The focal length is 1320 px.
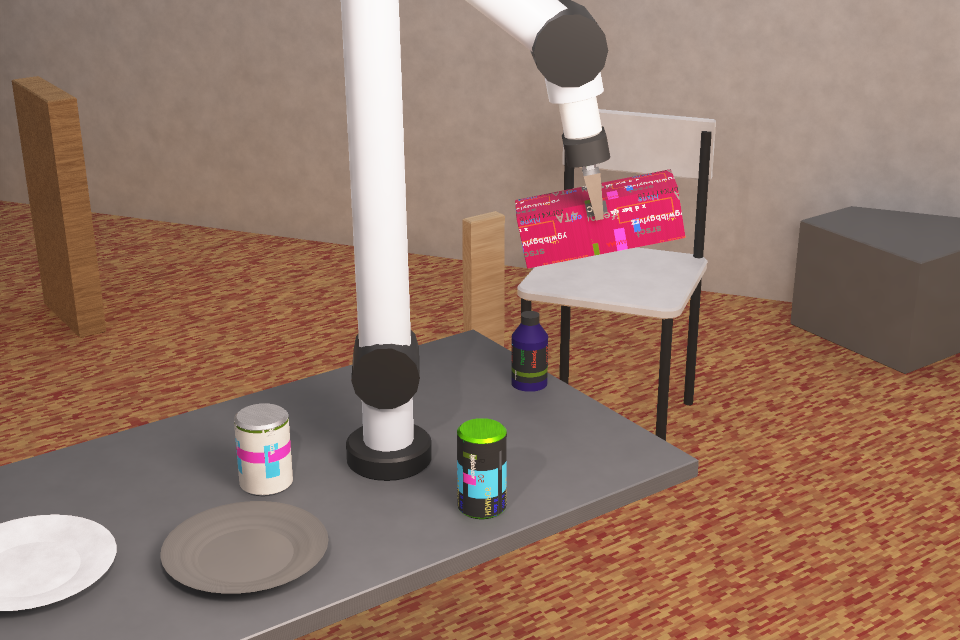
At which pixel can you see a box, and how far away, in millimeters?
(621,225), 1754 millimeters

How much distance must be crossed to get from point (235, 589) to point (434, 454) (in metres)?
0.424

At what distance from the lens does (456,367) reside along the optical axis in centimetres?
220.1

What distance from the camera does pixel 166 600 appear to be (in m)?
1.607

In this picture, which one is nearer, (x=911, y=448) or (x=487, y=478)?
(x=487, y=478)

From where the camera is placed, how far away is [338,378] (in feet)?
7.100

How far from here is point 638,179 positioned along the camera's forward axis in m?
1.780

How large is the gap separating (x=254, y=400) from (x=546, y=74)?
0.750 metres

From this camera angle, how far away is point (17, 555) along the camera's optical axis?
1.690 metres

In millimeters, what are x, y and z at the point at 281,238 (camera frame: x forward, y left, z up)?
(5176, 776, 319)

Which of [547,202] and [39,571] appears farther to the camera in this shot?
[547,202]

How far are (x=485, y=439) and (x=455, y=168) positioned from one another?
3180 millimetres

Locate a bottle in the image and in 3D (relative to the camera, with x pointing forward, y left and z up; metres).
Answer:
[529, 354], at (2.092, -0.078, -0.054)

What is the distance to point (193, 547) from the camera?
5.573 ft

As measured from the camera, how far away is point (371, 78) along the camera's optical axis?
1.657 metres

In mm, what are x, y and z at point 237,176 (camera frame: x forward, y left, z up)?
(5159, 945, 559)

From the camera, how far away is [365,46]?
64.58 inches

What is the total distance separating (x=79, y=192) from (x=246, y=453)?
102.19 inches

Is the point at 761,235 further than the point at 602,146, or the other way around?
the point at 761,235
